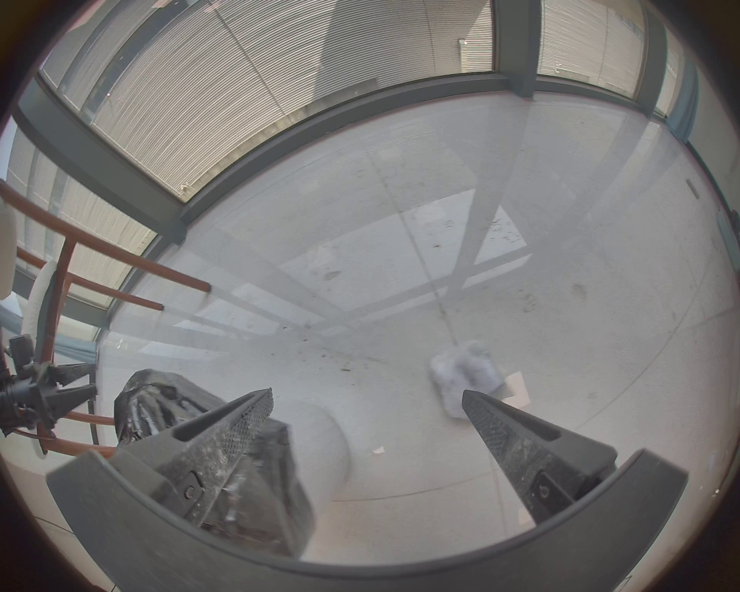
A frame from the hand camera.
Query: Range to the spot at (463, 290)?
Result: 30.2 cm
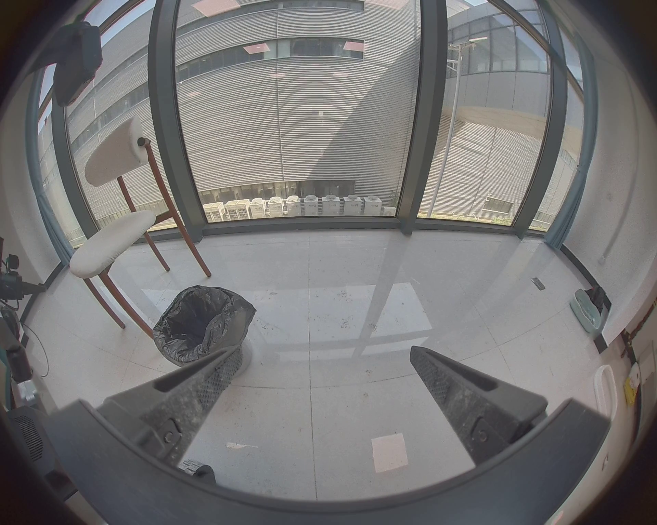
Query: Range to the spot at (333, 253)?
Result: 100.2 cm
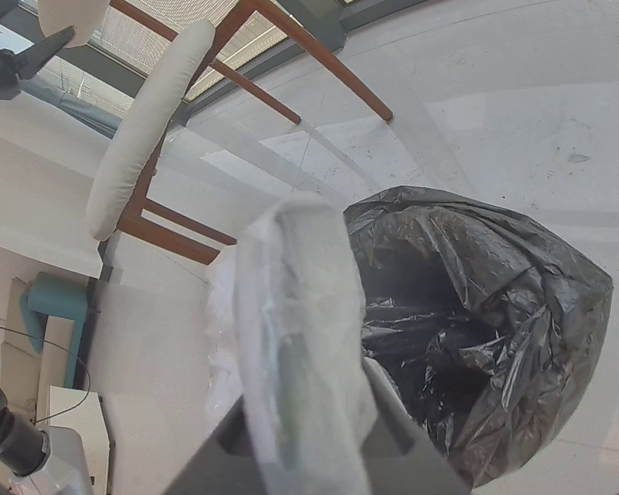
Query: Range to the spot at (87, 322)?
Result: 204.8 cm
